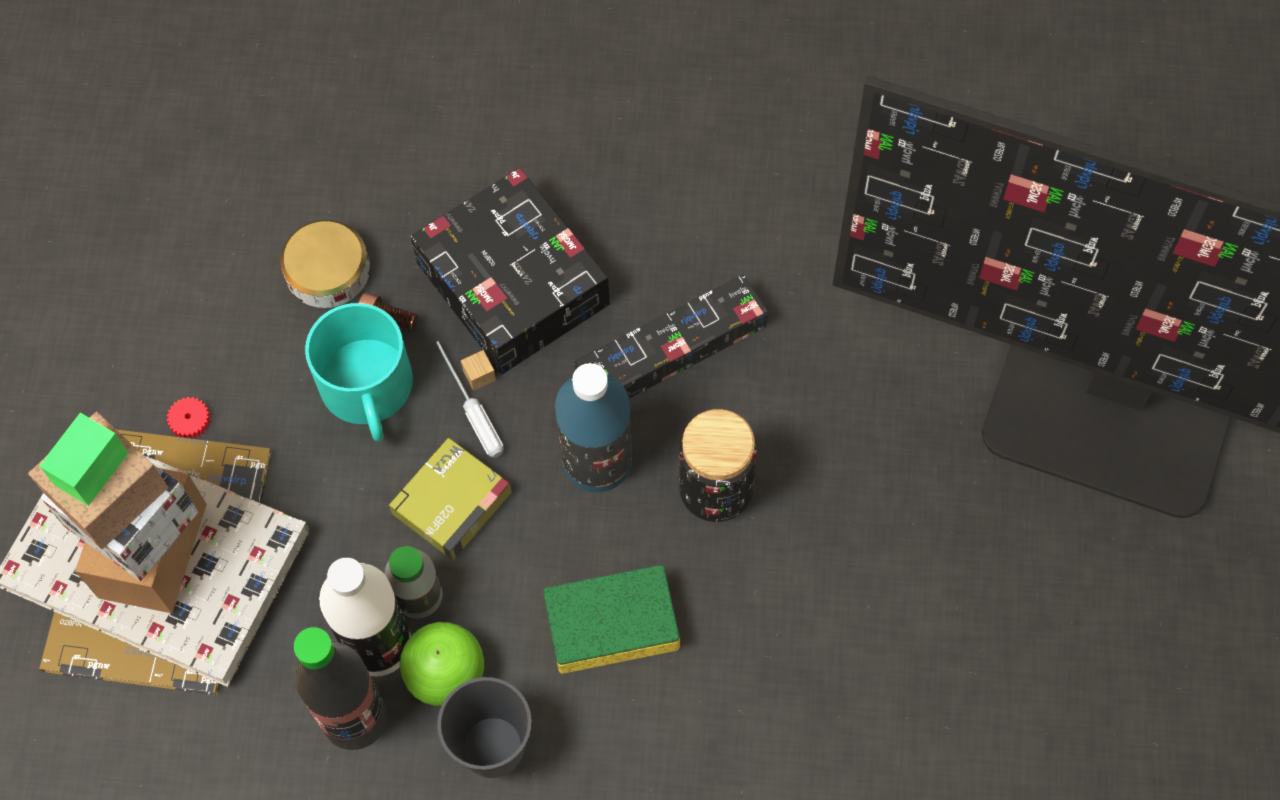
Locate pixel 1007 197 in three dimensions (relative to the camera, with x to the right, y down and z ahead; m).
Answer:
(0.304, -0.167, 1.660)

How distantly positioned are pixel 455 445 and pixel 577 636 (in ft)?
0.741

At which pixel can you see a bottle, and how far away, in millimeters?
(414, 582), 1799 millimeters

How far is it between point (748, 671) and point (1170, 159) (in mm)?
695

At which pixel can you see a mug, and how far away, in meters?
(359, 364), 1.969 meters

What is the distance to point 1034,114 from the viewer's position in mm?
2075

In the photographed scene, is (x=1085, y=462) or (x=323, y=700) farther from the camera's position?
(x=1085, y=462)

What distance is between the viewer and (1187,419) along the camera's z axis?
1.926 m

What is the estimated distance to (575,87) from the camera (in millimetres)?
2097

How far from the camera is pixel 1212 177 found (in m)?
2.042

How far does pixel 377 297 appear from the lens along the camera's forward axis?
77.64 inches

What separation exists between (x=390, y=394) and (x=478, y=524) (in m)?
0.151

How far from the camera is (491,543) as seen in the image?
6.225 ft

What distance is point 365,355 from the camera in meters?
1.973

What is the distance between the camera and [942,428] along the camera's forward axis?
1.937 meters

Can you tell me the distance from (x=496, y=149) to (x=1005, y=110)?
0.528 metres

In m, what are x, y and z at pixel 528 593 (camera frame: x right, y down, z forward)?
(-0.104, 0.181, 1.877)

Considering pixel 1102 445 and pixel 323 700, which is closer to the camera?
pixel 323 700

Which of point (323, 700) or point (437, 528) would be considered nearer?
point (323, 700)
